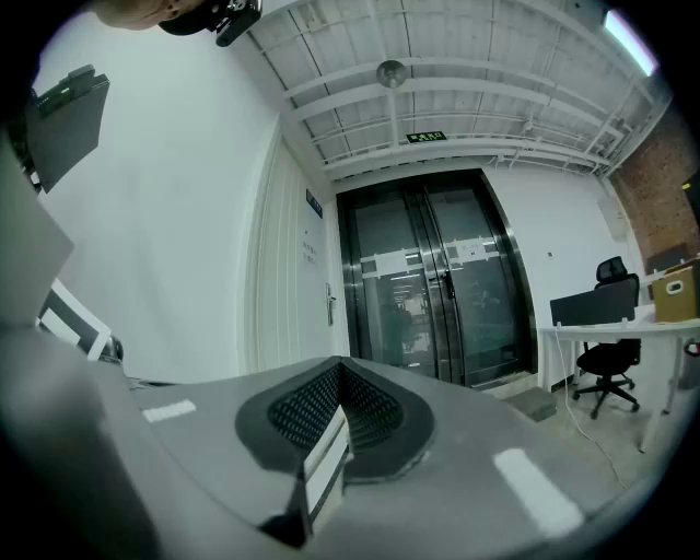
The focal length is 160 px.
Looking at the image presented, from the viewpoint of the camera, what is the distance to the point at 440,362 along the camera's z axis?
1.34 m

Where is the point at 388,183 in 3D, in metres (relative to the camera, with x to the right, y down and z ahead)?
(0.484, -1.113, 1.800)

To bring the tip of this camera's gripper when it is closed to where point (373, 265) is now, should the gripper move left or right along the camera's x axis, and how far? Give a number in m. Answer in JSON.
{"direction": "right", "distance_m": 0.275}

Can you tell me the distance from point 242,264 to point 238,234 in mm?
112

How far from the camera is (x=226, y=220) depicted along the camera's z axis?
46.2 cm

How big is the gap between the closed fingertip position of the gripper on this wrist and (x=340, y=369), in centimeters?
1.2

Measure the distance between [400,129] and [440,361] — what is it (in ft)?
7.66

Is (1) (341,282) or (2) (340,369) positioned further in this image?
(1) (341,282)

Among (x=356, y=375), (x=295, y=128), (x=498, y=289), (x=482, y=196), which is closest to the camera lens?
(x=356, y=375)

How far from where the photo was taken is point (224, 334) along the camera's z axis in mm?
399

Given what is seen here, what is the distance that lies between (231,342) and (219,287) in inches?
6.72

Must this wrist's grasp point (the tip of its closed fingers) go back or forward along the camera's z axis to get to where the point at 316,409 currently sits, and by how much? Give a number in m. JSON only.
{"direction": "back", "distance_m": 0.031}

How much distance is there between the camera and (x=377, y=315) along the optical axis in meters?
1.62

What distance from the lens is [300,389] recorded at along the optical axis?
6.7 cm

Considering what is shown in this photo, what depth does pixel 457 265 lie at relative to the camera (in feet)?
4.88

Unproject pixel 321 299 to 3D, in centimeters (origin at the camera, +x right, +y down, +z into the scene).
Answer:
(-19.8, 16.9, 115.9)

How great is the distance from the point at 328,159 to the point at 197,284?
167.7 centimetres

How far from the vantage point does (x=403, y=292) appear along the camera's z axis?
63.10 inches

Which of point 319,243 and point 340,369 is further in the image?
point 319,243

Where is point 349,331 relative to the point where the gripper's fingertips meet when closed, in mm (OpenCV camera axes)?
(15, 495, 1436)

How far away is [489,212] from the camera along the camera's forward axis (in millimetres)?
1479

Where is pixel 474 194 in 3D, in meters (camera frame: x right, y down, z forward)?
(1.502, -0.975, 1.568)

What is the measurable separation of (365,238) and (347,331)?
3.383ft

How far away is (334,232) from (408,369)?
4.993 feet

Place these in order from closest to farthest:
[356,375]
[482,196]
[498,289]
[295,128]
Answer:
[356,375]
[295,128]
[498,289]
[482,196]

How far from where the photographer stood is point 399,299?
1600 millimetres

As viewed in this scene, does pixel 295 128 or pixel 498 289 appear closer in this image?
pixel 295 128
